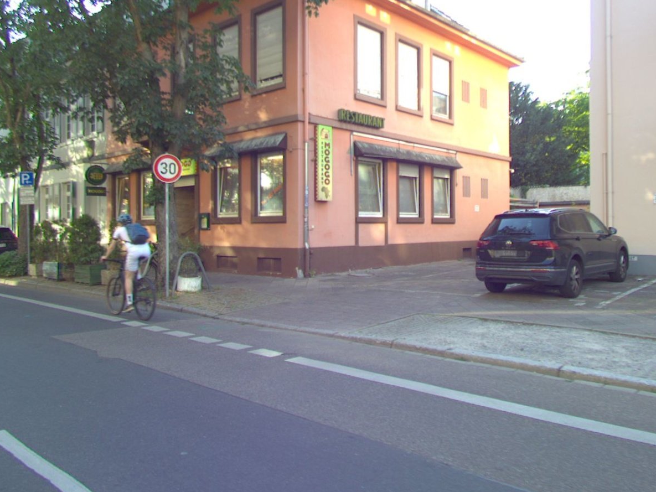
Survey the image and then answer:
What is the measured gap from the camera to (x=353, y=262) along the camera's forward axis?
52.8 ft

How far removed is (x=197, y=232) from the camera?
58.4ft

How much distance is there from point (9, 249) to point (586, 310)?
2024cm

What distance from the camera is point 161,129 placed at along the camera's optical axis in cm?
1225

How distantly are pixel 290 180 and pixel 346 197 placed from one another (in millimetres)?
1951

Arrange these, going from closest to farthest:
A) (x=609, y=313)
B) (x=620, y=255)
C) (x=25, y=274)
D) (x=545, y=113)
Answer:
(x=609, y=313)
(x=620, y=255)
(x=25, y=274)
(x=545, y=113)

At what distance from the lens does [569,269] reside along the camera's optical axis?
976 centimetres

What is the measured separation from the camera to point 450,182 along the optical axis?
2001cm

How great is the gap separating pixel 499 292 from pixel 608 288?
220 cm

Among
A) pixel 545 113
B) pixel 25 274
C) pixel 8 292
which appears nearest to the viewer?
pixel 8 292

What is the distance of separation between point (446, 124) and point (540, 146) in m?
18.1

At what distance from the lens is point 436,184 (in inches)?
789

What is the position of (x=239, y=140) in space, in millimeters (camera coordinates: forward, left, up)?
(16190, 2546, 3007)

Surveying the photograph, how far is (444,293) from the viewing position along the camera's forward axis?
11.3 m

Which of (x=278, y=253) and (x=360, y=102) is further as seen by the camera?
(x=360, y=102)

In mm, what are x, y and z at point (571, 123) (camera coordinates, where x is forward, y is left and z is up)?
(37052, -16987, 8285)

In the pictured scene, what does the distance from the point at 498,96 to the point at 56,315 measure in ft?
61.5

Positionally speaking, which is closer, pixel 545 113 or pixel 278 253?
pixel 278 253

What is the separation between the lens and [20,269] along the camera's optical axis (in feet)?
60.0

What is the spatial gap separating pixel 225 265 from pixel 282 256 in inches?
113

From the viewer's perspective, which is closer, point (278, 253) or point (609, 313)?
point (609, 313)

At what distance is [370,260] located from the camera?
1664 centimetres

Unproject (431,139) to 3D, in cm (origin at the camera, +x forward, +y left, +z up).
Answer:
(1899, -364, 363)
